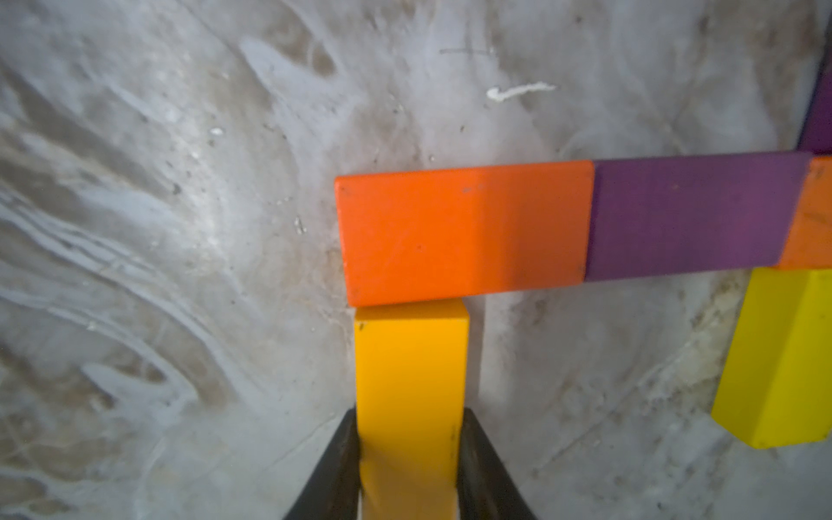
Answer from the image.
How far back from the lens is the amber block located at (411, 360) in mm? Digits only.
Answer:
76
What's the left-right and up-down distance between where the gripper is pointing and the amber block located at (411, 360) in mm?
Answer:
left: 0 / up: 32
